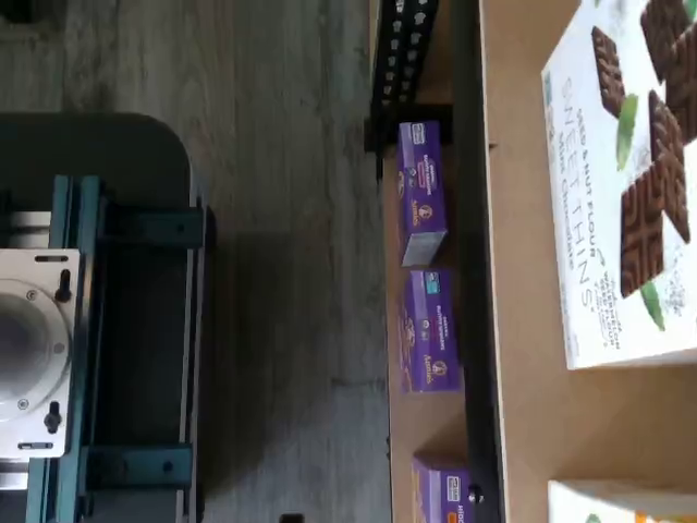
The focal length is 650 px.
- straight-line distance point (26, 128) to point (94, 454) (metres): 0.364
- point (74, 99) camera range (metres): 1.093
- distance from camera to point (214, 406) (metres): 0.993
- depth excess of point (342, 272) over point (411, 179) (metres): 0.263
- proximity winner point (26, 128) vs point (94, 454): point (94, 454)
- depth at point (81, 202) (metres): 0.643
